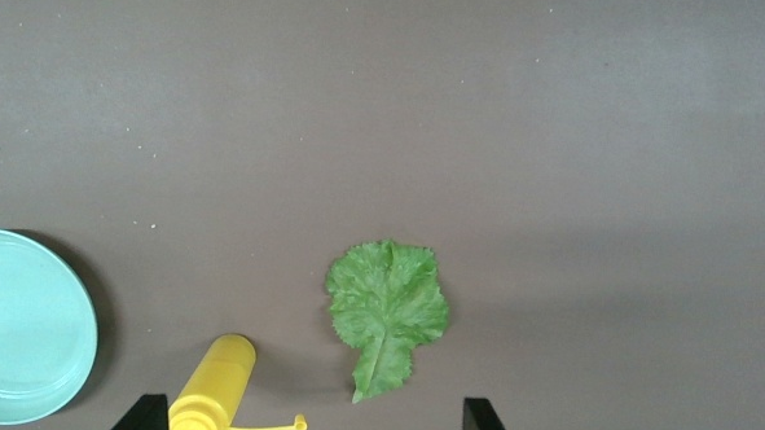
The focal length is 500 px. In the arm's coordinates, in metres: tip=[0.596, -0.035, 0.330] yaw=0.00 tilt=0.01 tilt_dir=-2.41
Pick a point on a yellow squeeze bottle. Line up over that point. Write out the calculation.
Yellow squeeze bottle: pixel (202, 412)
Going straight down, the gripper lands at: (342, 245)
Gap right in the picture ≈ -0.102 m
Gap up in the picture ≈ -0.100 m
Picture right, in the arm's axes = (cos(yaw), sin(yaw)) = (cos(0.00), sin(0.00)) = (1.000, 0.000)
Picture up, in the arm's axes = (-sin(yaw), cos(yaw)) = (0.000, 1.000)
Move = gap right × picture right + gap up × picture up = -0.102 × (1.000, 0.000) + (-0.100) × (0.000, 1.000) = (-0.102, -0.100) m
Target = tip + move = (0.596, -0.035) + (-0.102, -0.100) = (0.494, -0.135) m
Length of the move = √((-0.102)² + (-0.100)²) = 0.143 m
Lined up to begin with (within 0.02 m)? 0.143 ≥ 0.02, so no
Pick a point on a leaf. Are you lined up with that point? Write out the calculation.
Leaf: pixel (390, 308)
Going straight down, the gripper lands at: (342, 245)
Gap right in the picture ≈ 0.046 m
Gap up in the picture ≈ -0.062 m
Picture right, in the arm's axes = (cos(yaw), sin(yaw)) = (cos(0.00), sin(0.00)) = (1.000, 0.000)
Picture up, in the arm's axes = (-sin(yaw), cos(yaw)) = (0.000, 1.000)
Move = gap right × picture right + gap up × picture up = 0.046 × (1.000, 0.000) + (-0.062) × (0.000, 1.000) = (0.046, -0.062) m
Target = tip + move = (0.596, -0.035) + (0.046, -0.062) = (0.642, -0.097) m
Length of the move = √(0.046² + (-0.062)²) = 0.077 m
Lined up (within 0.02 m)? 0.077 ≥ 0.02, so no
